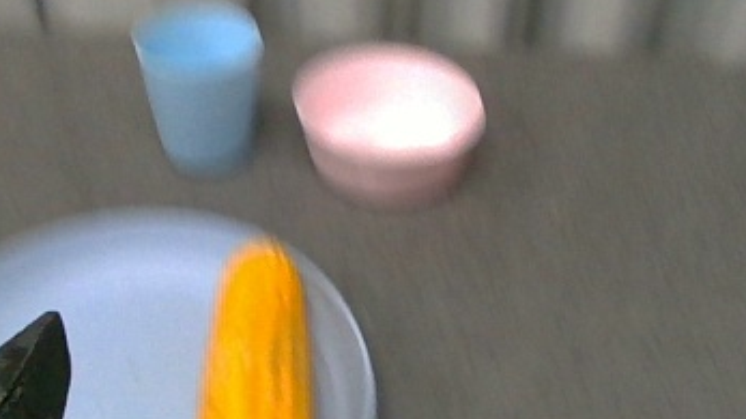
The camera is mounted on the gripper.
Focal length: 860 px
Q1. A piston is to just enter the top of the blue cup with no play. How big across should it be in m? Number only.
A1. 0.073

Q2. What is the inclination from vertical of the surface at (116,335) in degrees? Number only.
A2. 88

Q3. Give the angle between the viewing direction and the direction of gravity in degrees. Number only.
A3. 50

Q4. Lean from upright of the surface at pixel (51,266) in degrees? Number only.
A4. 39

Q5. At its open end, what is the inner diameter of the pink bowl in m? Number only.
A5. 0.113

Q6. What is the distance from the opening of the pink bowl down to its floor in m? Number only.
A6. 0.045

